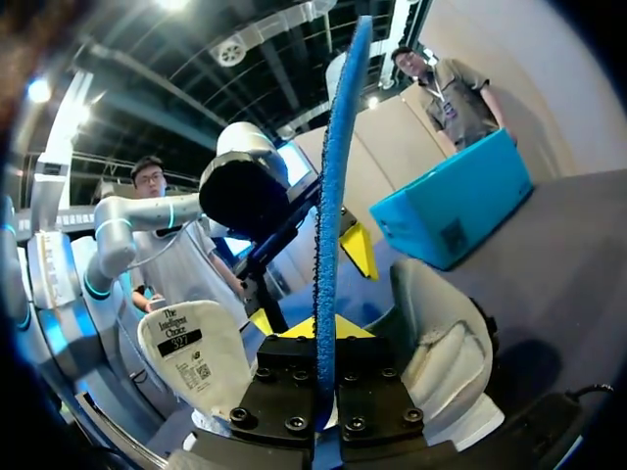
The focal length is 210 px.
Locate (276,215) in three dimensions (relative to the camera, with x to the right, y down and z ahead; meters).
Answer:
(-0.052, -0.026, 0.206)

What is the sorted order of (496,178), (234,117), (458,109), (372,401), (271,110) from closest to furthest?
(372,401) < (496,178) < (458,109) < (234,117) < (271,110)

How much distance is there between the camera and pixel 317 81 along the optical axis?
438.9 cm

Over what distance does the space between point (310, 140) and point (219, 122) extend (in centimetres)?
399.9

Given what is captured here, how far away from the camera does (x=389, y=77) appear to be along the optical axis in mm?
4573

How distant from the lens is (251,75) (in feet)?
11.02

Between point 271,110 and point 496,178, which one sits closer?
point 496,178

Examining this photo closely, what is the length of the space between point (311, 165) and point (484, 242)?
72.33 inches

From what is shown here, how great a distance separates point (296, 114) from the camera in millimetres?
5329

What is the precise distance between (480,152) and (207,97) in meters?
5.21

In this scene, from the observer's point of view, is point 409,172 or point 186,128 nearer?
point 409,172

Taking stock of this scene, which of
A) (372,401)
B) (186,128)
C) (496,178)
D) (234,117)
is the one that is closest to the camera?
(372,401)

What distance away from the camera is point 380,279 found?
439 mm

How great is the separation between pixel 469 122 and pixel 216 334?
1325mm

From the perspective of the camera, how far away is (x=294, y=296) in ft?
2.75

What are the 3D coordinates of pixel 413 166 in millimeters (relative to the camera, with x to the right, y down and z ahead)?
(953, -816, 2039)

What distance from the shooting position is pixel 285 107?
15.964 feet

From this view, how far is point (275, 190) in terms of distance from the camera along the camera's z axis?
19.8 centimetres

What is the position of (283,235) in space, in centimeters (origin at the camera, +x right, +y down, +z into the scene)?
(-4.5, -0.5, 20.7)

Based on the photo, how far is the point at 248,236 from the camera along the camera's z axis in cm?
21.5

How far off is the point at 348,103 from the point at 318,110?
21.387 feet

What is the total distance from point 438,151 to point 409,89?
86.0 cm

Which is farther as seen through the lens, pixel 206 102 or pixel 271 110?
pixel 271 110
